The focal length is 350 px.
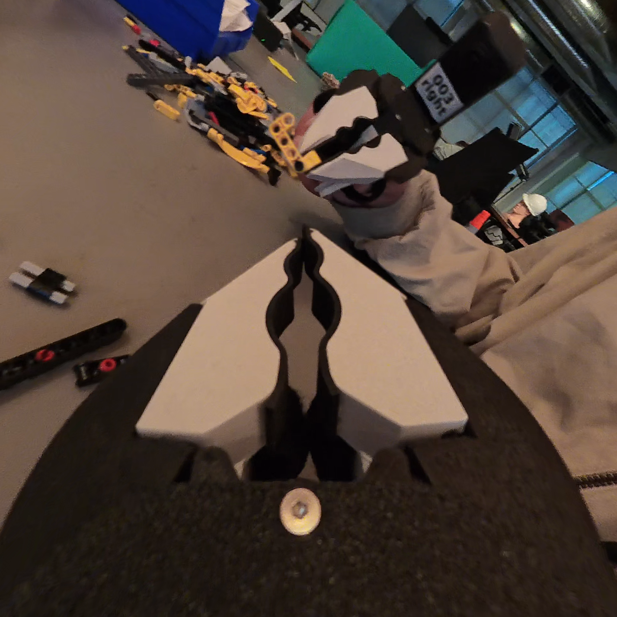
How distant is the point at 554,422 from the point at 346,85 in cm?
28.8

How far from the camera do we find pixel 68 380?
150 mm

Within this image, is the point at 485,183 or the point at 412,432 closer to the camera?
the point at 412,432

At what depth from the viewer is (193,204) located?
27.4 centimetres

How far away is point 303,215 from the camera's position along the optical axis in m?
0.395

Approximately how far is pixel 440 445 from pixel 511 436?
0.014 meters

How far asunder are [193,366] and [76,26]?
43.4cm

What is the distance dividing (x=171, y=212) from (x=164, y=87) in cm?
21.6

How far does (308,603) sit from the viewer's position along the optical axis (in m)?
0.046

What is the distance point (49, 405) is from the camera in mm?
141

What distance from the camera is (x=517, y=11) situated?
14.087 ft

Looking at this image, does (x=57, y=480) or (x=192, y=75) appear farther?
(x=192, y=75)

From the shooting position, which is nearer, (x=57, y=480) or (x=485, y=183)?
(x=57, y=480)

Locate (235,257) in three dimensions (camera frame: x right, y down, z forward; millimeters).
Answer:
(-57, -42, 270)

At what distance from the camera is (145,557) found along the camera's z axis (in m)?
0.049

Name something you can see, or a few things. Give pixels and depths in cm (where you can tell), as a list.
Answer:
- grey tabletop (27, 132): 20.8 cm
- small black-and-white connector (42, 282): 15.7 cm
- red pin (111, 365)

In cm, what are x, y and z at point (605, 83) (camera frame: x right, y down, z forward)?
(398.7, -305.0, 435.2)

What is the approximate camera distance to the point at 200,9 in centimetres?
41.4
